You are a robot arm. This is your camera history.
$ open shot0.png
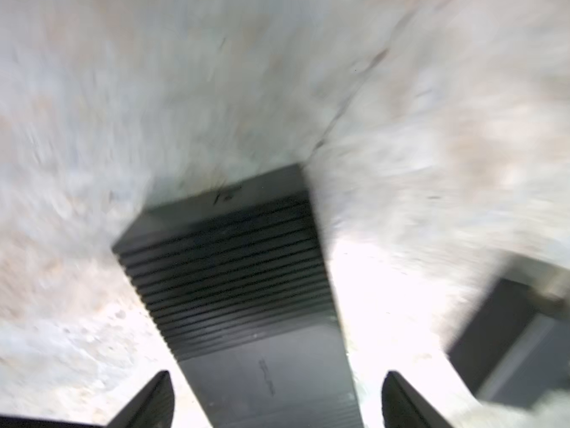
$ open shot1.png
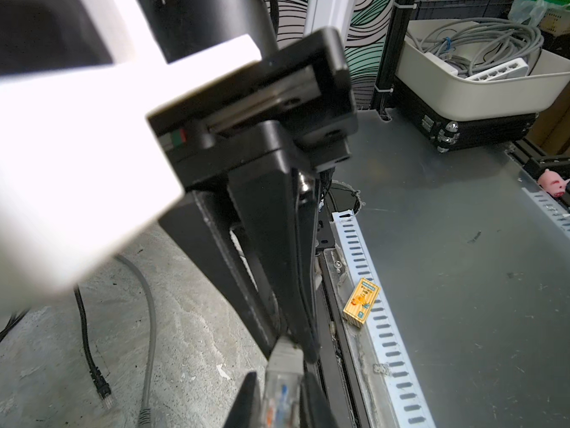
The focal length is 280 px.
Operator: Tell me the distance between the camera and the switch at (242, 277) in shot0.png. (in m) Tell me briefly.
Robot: About 0.097m.
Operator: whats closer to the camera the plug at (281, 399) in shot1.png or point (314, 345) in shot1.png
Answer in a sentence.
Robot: The plug at (281, 399) in shot1.png sits closer.
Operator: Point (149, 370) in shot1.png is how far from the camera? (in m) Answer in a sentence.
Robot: It's roughly 0.339m from the lens.
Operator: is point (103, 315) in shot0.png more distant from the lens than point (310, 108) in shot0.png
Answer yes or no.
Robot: Yes
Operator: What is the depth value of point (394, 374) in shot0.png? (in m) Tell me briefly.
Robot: About 0.089m from the camera.
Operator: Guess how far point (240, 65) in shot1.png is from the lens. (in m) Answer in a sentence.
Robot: Its depth is about 0.088m.
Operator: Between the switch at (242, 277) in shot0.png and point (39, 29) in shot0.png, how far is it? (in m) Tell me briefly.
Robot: Close to 0.098m.
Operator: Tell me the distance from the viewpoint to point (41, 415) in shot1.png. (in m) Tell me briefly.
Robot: Roughly 0.309m.
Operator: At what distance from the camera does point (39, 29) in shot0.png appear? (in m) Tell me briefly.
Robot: About 0.089m.
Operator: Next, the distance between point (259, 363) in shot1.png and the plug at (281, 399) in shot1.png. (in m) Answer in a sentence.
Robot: My estimate is 0.290m.
